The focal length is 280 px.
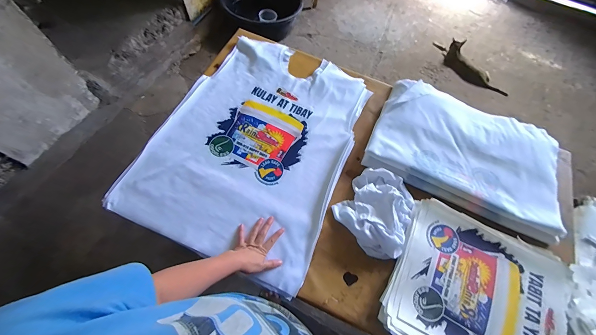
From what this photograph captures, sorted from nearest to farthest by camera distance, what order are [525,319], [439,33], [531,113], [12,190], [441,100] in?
[525,319] < [441,100] < [12,190] < [531,113] < [439,33]

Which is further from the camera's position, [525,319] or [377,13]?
[377,13]

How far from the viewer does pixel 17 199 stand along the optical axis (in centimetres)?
140.5

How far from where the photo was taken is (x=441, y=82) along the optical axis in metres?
2.153

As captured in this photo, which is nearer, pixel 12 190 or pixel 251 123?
pixel 251 123

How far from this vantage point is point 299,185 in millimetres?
775

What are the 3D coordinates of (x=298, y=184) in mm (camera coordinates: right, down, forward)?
(1, 48, 776)

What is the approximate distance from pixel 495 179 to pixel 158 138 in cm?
97.2

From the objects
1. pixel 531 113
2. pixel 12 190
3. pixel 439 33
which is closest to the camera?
pixel 12 190

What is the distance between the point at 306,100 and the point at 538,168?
728 mm

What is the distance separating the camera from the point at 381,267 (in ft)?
2.291

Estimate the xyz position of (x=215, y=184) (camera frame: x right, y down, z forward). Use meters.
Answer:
(-0.223, 0.046, 0.747)

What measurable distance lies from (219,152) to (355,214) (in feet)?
1.376

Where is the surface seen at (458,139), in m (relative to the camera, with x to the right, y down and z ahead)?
(0.489, -0.085, 0.841)

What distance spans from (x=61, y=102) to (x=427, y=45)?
8.510 feet

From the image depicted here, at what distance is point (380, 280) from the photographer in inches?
26.88

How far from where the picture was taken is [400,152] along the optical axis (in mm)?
799

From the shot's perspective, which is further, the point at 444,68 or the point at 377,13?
the point at 377,13

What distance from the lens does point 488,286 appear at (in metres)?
0.676

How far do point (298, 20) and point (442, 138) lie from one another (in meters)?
1.933

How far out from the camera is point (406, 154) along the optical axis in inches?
31.35

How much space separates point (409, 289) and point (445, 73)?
2.060 meters

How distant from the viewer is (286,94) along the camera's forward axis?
913 millimetres
